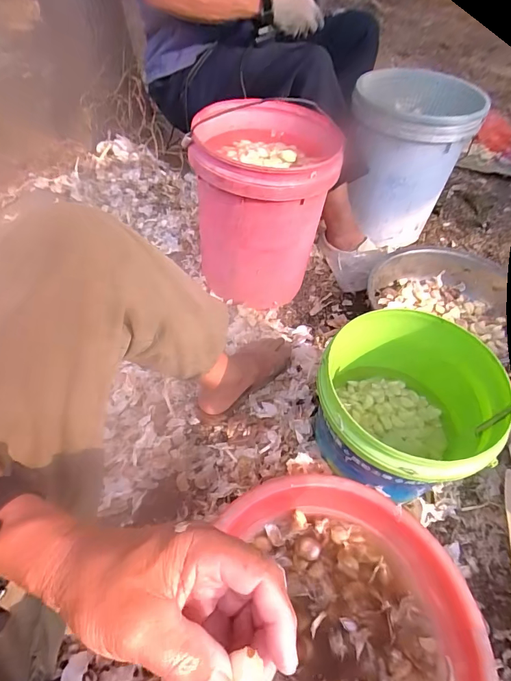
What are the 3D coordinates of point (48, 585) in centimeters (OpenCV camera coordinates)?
(-11.6, 13.7, 21.6)

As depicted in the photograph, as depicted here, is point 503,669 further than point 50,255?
Yes

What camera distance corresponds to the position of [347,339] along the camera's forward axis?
65.5cm

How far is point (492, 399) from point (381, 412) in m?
0.182

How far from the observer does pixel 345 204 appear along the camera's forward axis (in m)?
1.001

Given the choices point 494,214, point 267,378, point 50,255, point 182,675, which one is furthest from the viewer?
point 494,214

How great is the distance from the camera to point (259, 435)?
0.739 meters

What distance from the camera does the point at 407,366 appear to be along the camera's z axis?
0.705 meters

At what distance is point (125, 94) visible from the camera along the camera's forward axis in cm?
141.9

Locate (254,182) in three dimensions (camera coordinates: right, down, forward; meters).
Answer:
(-0.002, -0.282, 0.688)

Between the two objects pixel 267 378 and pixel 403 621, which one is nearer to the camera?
pixel 403 621

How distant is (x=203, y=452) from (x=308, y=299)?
491mm

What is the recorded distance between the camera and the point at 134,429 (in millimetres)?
740

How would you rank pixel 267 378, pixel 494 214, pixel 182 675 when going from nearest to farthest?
pixel 182 675, pixel 267 378, pixel 494 214

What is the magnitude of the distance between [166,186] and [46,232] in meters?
1.112

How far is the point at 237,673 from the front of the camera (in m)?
0.210

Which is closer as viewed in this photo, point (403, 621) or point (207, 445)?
point (403, 621)

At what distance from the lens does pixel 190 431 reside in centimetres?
76.5

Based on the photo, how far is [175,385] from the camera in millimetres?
796

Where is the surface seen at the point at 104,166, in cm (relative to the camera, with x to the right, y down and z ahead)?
(-54.0, -62.3, 137.7)

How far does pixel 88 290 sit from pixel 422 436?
602 mm

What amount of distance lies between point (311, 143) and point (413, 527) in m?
0.787

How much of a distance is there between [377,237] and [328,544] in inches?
34.26
